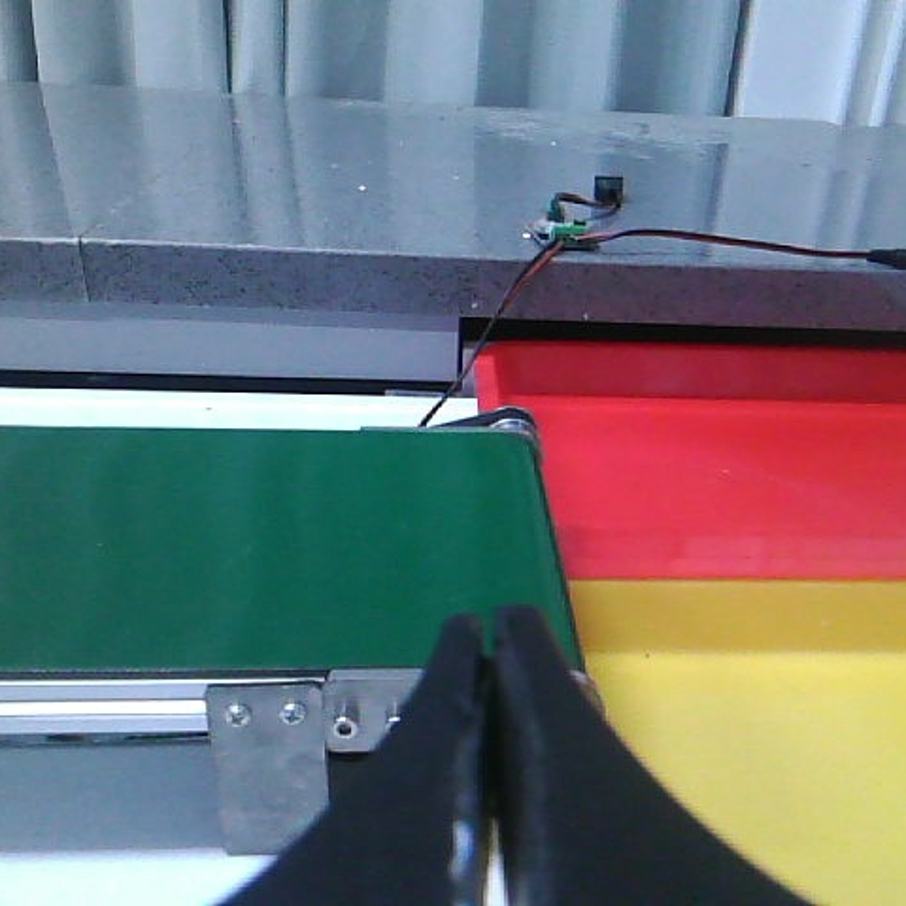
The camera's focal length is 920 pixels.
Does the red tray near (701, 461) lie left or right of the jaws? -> right
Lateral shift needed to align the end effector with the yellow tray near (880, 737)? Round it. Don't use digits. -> right: fourteen centimetres
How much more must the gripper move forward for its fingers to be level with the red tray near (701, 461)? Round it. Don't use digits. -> thirty-nine centimetres
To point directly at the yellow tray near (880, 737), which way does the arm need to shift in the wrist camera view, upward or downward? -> down
